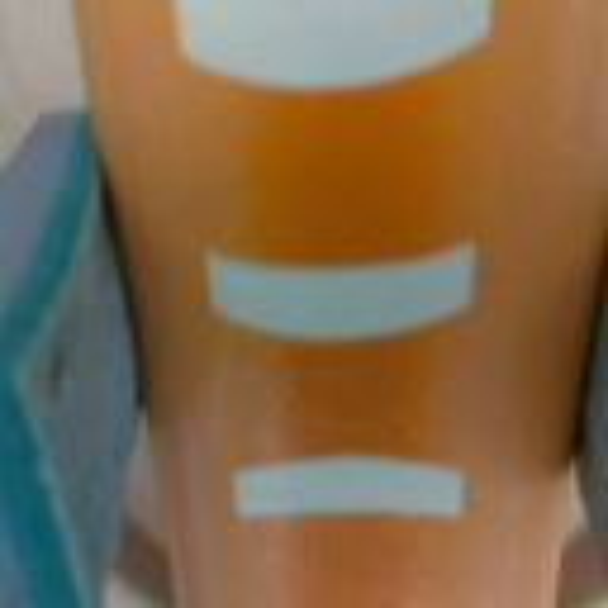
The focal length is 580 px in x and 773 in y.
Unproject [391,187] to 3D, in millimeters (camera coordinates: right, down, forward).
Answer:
(8, -8, 51)

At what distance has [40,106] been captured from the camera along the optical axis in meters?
0.081

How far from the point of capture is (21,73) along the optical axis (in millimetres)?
79

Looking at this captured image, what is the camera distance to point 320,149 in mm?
50

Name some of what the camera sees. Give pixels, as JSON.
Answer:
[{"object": "loaf", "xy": [334, 144]}]

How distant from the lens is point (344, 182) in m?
0.051

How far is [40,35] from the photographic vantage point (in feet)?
0.255

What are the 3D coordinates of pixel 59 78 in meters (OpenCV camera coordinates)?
(-0.033, -0.024, 0.080)

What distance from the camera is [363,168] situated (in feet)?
0.164

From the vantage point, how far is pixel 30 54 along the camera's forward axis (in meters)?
0.078

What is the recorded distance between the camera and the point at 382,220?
52mm
